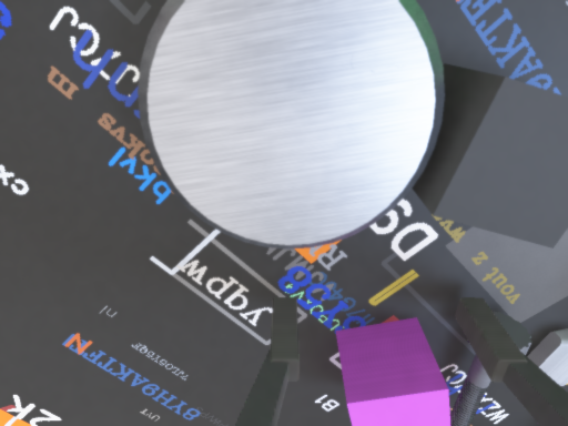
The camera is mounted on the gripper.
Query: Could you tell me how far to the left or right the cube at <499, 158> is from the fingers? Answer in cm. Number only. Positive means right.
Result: 1.7
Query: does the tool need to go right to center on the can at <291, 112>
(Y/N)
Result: N
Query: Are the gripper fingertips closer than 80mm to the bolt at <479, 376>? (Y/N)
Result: Y
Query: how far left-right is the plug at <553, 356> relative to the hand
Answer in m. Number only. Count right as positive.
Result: 0.085
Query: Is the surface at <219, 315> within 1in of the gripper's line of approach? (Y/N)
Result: N
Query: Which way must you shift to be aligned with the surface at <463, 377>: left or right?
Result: right
